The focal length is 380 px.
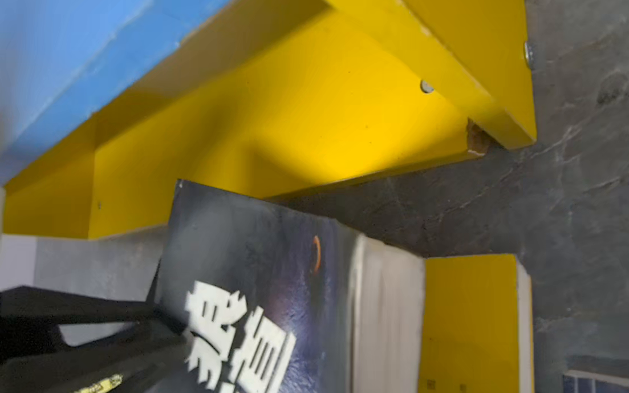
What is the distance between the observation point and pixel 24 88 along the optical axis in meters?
0.160

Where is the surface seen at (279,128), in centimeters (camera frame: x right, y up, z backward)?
(-2.2, 4.2, -26.2)

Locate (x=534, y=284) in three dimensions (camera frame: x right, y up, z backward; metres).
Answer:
(0.090, -0.034, -0.148)

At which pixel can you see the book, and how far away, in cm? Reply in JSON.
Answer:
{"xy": [259, 252], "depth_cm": 16.4}

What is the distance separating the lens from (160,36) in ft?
0.311

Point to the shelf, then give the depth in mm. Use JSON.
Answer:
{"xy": [330, 112], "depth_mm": 231}

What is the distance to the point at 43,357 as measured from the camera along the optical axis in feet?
0.599

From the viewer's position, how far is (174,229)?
23.3 centimetres

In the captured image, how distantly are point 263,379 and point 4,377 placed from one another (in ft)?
0.370

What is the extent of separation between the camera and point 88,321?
213 millimetres

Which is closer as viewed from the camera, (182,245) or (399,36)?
(399,36)

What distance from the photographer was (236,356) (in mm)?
164

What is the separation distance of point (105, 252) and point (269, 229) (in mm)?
393

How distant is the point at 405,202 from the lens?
0.198 m

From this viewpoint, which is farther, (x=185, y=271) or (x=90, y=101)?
(x=185, y=271)

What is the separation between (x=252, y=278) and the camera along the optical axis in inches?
6.53

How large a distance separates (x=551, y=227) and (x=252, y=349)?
129 millimetres

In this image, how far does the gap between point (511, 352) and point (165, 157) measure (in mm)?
334

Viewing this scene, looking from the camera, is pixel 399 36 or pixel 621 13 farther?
pixel 621 13
